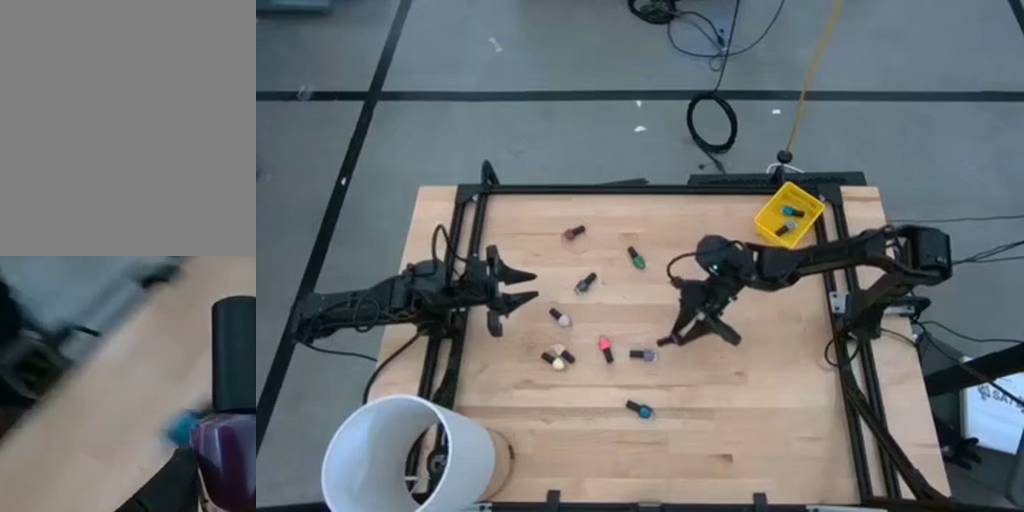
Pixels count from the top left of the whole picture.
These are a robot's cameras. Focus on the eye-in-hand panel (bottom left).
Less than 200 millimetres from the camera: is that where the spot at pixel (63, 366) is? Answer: No.
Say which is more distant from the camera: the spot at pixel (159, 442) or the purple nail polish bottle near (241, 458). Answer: The spot at pixel (159, 442).
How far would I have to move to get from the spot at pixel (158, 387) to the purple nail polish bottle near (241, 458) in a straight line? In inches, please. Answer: Approximately 10.8 inches.
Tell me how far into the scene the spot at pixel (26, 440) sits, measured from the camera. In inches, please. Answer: Approximately 15.7 inches.
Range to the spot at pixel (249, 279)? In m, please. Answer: Approximately 0.422 metres.
